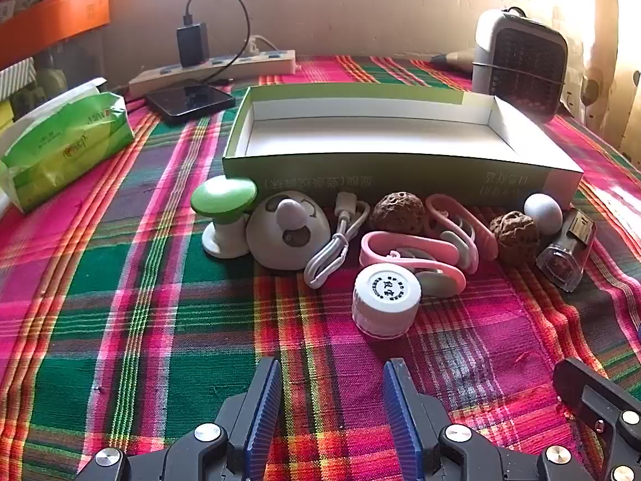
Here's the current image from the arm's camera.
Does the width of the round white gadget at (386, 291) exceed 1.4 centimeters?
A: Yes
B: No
A: Yes
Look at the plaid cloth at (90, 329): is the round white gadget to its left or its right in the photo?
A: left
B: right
B: right
